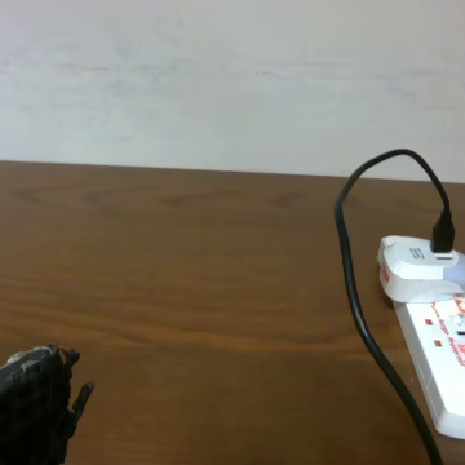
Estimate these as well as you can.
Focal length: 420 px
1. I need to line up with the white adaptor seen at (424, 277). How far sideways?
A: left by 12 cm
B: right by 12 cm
B
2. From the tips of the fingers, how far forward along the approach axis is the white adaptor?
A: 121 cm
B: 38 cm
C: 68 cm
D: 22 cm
D
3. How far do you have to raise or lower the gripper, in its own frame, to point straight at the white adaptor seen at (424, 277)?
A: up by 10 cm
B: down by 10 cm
B
